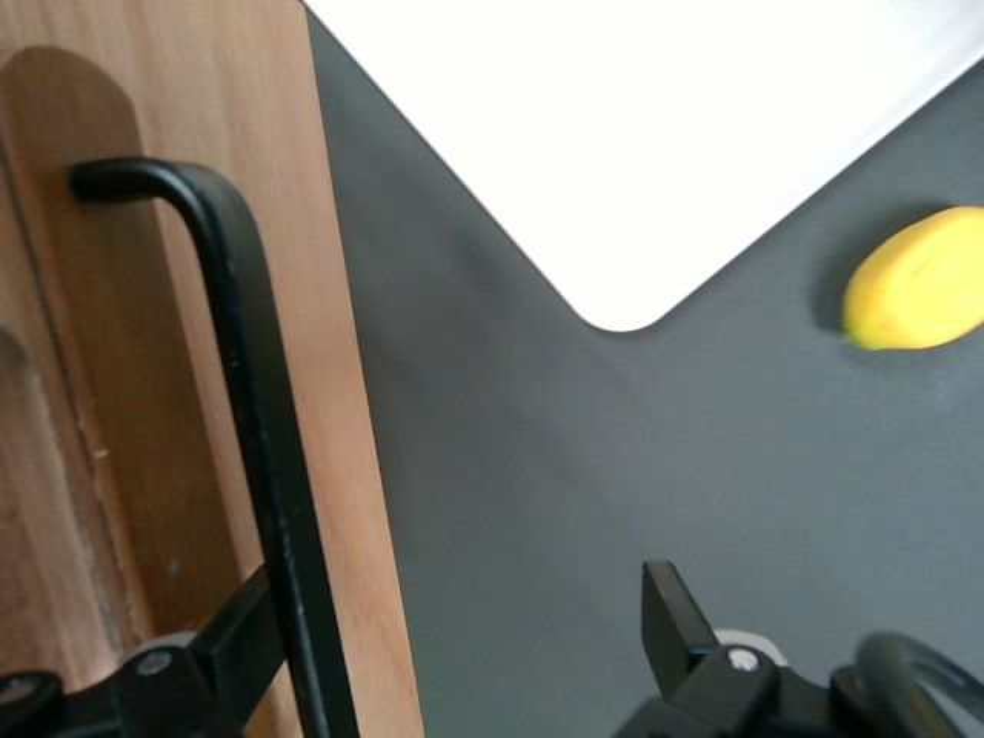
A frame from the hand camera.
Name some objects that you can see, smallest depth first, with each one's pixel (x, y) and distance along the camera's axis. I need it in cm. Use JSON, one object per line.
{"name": "wooden drawer cabinet", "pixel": [126, 518], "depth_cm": 13.1}
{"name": "yellow lemon", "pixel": [923, 286], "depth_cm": 28.8}
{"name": "white board", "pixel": [631, 151], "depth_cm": 33.8}

